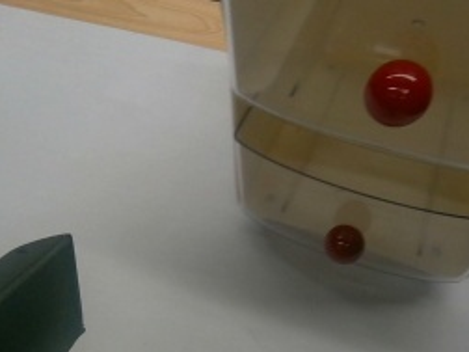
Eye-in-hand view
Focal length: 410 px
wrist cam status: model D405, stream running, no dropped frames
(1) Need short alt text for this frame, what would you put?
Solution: A clear plastic drawer unit with round red knobs stands on a pale surface.
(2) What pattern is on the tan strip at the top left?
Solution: Wood grain
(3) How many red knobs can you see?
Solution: There are two red knobs.
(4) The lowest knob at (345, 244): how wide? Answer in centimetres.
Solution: approximately 1.7 centimeters
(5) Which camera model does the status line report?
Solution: The status line reports model D405.
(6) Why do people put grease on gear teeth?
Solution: Grease reduces friction and wear where the teeth mesh.
